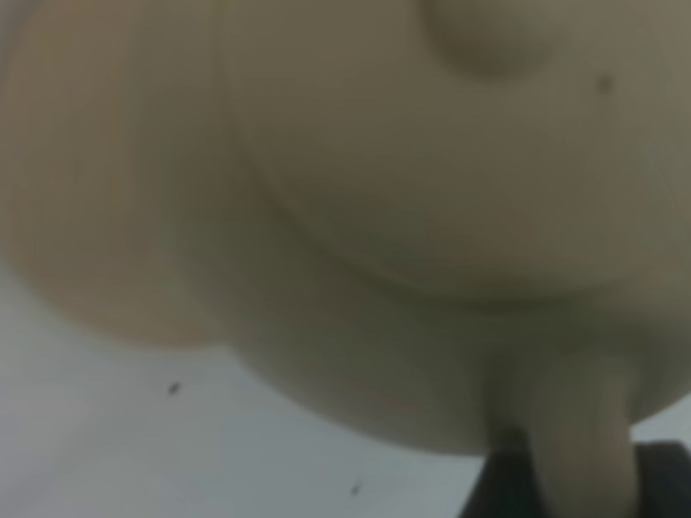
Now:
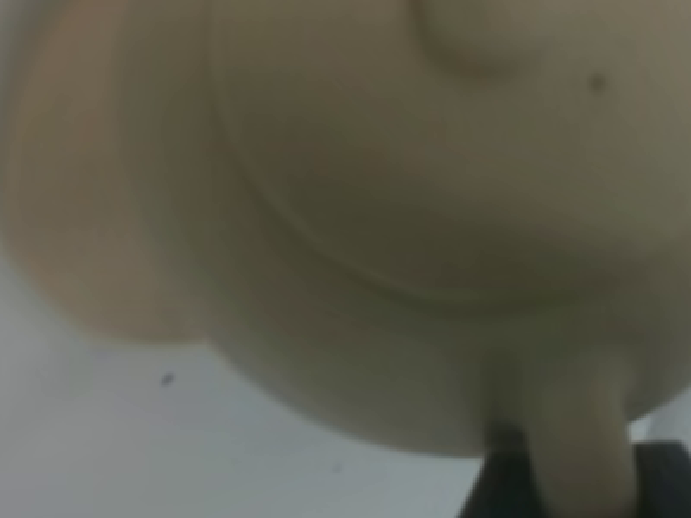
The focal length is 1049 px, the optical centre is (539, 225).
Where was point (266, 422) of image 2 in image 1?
[275, 438]
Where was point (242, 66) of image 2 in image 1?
[168, 23]
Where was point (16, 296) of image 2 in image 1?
[17, 303]
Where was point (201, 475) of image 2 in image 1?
[211, 491]
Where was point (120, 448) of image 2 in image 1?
[127, 460]
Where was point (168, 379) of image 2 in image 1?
[172, 390]
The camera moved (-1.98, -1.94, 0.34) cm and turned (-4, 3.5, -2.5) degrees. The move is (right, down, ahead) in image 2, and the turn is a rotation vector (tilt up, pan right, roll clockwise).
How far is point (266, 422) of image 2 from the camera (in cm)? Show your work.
Same point in image 1: (275, 438)
Lens distortion: small
Without the rotation = (275, 438) rotated by (4, -3.5, 2.5) degrees = (202, 353)
Parallax in y = 353 - 422 = -69 px
Pixels from centre = 353 - 225 = 128 px
Depth = (focal length * move down - pixels from centre * move ahead) / parallax = (1049 * (-1.94) - 128 * 0.34) / (-69) = (-2035.06 - 43.52) / (-69) = -2078.58 / (-69) = 30.1 cm
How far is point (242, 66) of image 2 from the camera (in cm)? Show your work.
Same point in image 1: (168, 23)
Lens distortion: small
Without the rotation = (168, 23) rotated by (4, -3.5, 2.5) degrees = (98, -78)
Parallax in x = 98 - 242 = -144 px
Pixels from centre = 98 - 539 = -441 px
Depth = (focal length * move right - pixels from centre * move ahead) / parallax = (1049 * (-1.98) - (-441) * 0.34) / (-144) = (-2077.02 - (-149.94)) / (-144) = -1927.08 / (-144) = 13.4 cm
